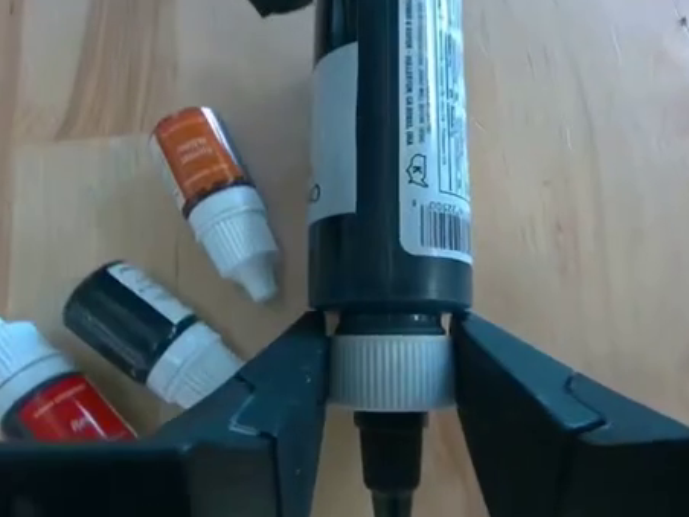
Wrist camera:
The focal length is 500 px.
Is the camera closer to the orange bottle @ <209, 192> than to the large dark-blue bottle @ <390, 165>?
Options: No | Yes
No
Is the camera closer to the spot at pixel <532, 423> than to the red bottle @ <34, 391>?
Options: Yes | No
Yes
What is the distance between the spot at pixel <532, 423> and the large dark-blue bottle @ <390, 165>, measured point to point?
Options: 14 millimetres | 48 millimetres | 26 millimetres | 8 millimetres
48 millimetres
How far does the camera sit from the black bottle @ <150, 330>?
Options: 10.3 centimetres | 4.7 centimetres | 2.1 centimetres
10.3 centimetres
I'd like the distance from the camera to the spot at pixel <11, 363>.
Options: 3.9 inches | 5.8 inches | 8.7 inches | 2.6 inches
3.9 inches
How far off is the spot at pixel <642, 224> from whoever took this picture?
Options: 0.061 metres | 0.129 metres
0.129 metres
